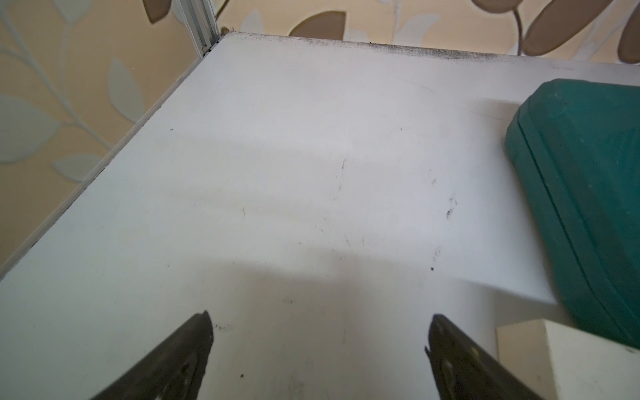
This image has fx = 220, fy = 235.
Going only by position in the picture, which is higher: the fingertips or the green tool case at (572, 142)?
the green tool case at (572, 142)
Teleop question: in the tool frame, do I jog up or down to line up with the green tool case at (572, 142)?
up
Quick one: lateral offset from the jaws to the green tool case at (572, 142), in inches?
right by 6.7 inches
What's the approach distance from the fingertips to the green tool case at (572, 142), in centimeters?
approximately 8.6 centimeters
